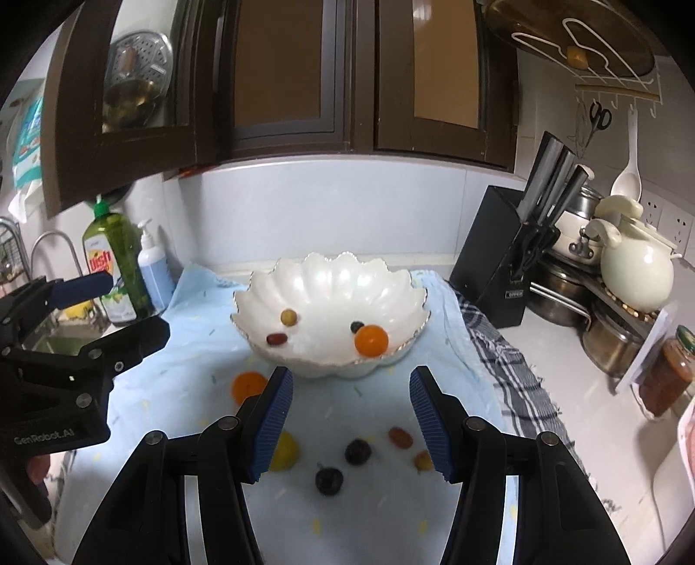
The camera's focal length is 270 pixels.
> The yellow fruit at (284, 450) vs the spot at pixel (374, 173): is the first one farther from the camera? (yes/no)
No
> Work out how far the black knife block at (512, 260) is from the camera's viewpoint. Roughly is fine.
~36 cm
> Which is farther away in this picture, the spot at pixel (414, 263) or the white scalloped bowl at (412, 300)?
The spot at pixel (414, 263)
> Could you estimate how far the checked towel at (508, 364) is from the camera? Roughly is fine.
~35 cm
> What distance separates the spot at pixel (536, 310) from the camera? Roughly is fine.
~46 cm
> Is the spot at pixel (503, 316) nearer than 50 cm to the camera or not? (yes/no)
Yes
